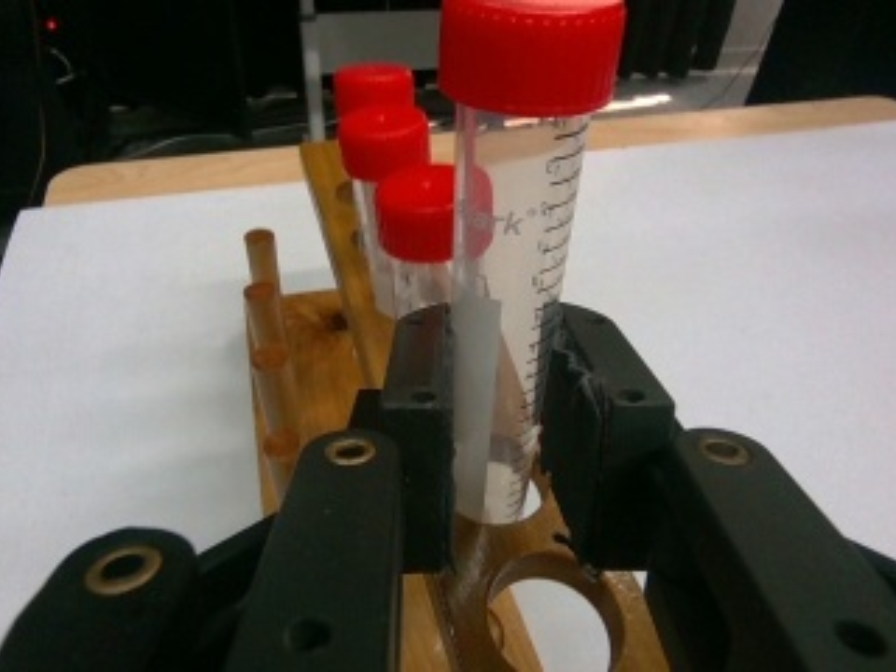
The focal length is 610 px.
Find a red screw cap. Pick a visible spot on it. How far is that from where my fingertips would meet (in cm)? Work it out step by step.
Where the fingertips would meet: at (494, 377), depth ≈ 11.4 cm
Red screw cap: at (371, 82), depth ≈ 15.4 cm
Forward = object depth - fingertip depth = 15.4 - 11.4 = 4.0 cm
Right of the fingertips ≈ -2.8 cm
Down from the fingertips ≈ -7.2 cm
Distance = √(forward² + right² + down²) = √(4.0² + (-2.8)² + (-7.2)²) = 8.7 cm
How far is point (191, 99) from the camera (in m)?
1.605
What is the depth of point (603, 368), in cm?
8.0
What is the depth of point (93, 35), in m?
1.679
